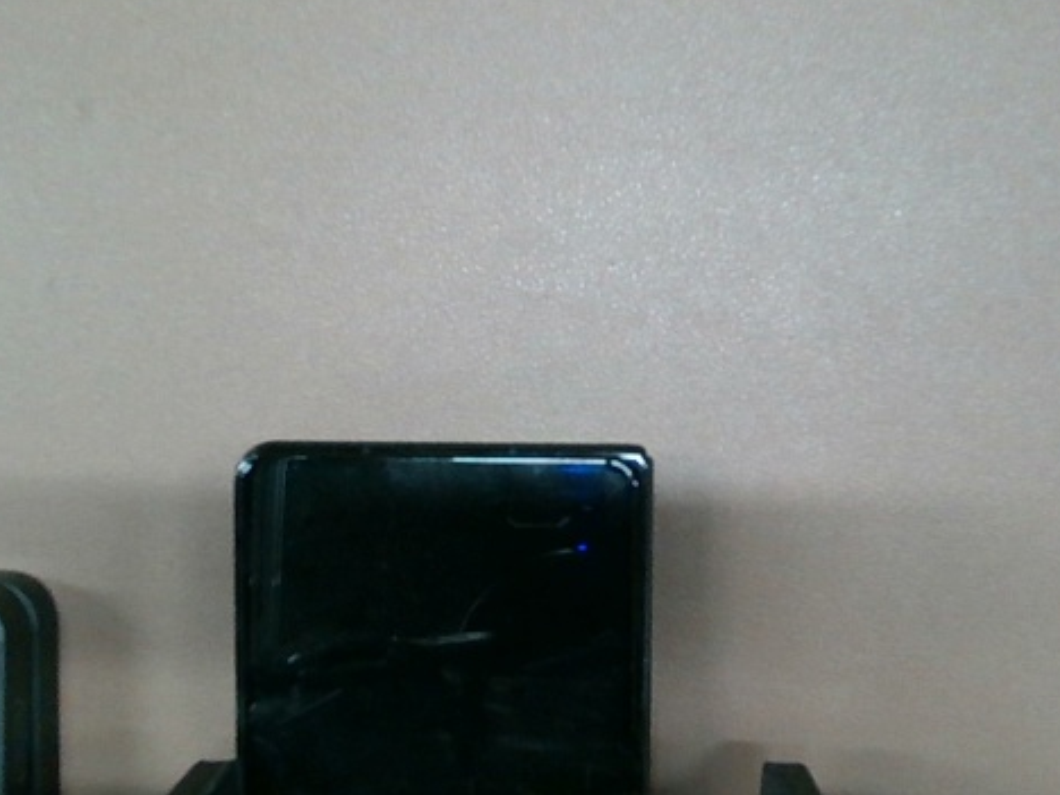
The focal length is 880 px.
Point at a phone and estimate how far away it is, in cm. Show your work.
Position in the image: (447, 605)
Opposite edges: (238, 713), (646, 713)
Size in the image = 646 - 238 = 408 px
Real size ≈ 6.6 cm
Distance = focal length * real size / size in the image = 880 * 6.6 / 408 = 14.2 cm
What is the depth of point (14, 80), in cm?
15.5
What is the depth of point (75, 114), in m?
0.15
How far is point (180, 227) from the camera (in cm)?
15.5
